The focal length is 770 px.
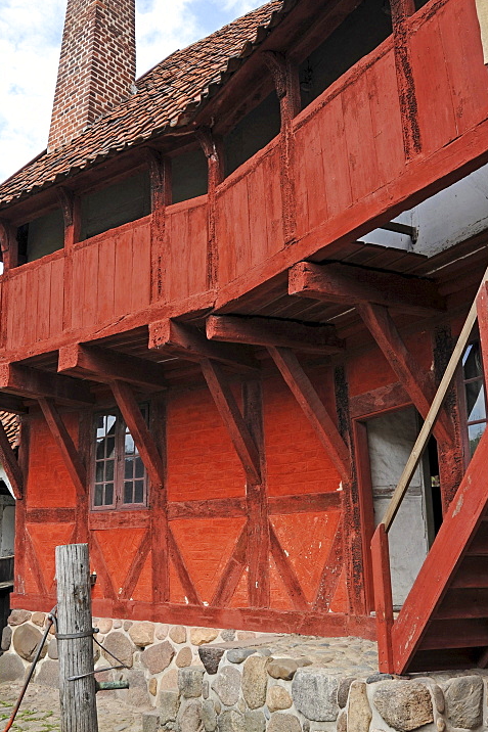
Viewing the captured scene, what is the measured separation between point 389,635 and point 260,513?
3412 millimetres

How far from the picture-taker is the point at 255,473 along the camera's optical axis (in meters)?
8.28

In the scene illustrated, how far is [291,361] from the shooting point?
7.21 metres

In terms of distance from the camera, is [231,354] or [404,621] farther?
[231,354]

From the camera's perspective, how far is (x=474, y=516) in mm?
4455

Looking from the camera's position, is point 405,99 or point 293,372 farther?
point 293,372

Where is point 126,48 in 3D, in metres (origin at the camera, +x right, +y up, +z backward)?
(-2.06, 5.55, -13.25)

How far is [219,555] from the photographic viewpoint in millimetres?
8606

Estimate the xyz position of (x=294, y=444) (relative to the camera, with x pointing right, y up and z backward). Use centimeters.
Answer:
(52, -82, -805)

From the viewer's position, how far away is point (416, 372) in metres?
6.30

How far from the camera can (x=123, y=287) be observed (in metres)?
8.28

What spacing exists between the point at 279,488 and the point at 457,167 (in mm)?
4371

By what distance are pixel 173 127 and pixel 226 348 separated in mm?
2319

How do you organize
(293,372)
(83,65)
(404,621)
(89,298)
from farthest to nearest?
(83,65) → (89,298) → (293,372) → (404,621)

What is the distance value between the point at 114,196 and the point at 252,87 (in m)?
3.72

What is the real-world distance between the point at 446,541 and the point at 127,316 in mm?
4552

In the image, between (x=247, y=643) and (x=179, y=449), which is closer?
(x=247, y=643)

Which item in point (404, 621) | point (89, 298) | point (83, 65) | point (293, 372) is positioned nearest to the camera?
point (404, 621)

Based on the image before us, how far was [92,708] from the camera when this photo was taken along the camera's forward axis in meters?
5.73

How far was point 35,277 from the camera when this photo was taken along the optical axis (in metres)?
9.48

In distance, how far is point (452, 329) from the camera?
6480 mm

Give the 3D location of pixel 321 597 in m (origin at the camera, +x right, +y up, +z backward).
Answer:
(0.75, -2.25, -7.48)

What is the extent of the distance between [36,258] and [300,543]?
594cm
